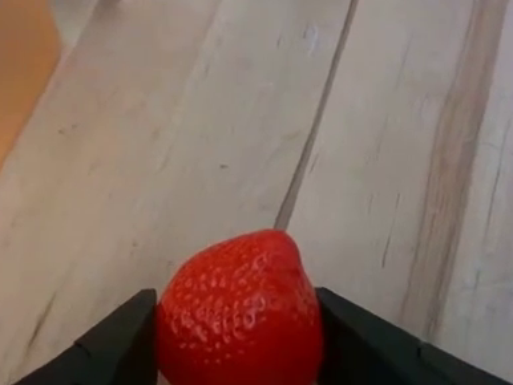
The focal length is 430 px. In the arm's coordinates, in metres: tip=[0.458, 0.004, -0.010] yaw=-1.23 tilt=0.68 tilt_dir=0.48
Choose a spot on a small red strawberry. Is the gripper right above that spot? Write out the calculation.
Small red strawberry: pixel (239, 339)
Spot straight below the gripper: (237, 304)
Offset right in the picture: about 0.000 m
Offset up in the picture: about -0.011 m
Picture right, in the arm's axes = (cos(yaw), sin(yaw)) = (cos(-1.23), sin(-1.23)) = (0.334, -0.942)
Picture up, in the arm's axes = (-sin(yaw), cos(yaw)) = (0.942, 0.334)
Move = offset right * picture right + offset up * picture up = 0.000 * (0.334, -0.942) + (-0.011) * (0.942, 0.334) = (-0.010, -0.004) m
Target = tip + move = (0.458, 0.004) + (-0.010, -0.004) = (0.448, 0.000) m
Distance to move = sqrt((-0.010)^2 + (-0.004)^2) = 0.011 m
Lined up (within 0.02 m)? 0.011 < 0.02, so yes
